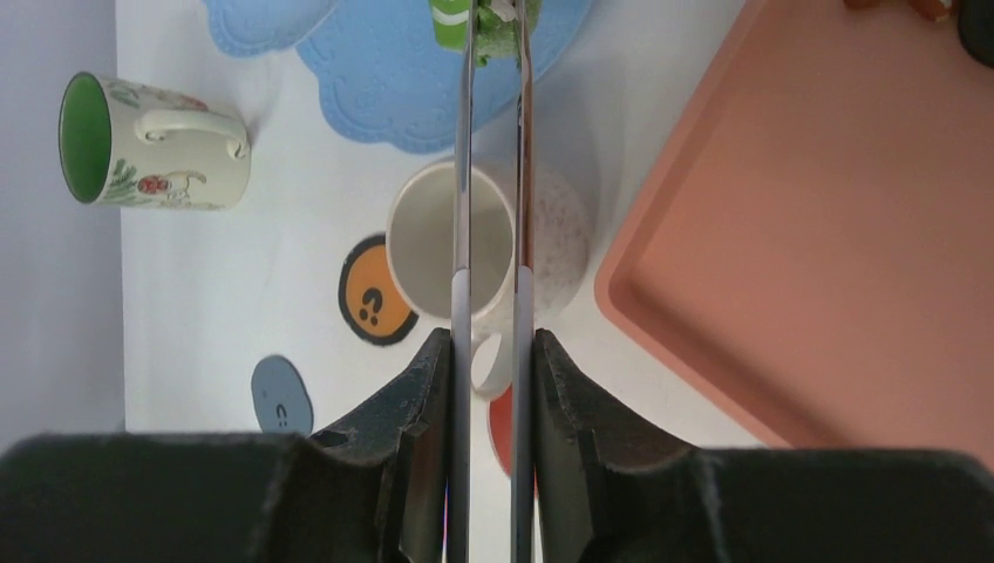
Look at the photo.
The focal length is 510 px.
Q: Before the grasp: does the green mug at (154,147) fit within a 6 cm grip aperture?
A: No.
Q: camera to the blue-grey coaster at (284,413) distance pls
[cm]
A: 45.6 cm.
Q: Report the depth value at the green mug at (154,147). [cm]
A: 38.9 cm.
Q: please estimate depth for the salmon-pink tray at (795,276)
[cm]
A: 22.3 cm.
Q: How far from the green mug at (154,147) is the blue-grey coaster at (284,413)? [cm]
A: 24.5 cm.
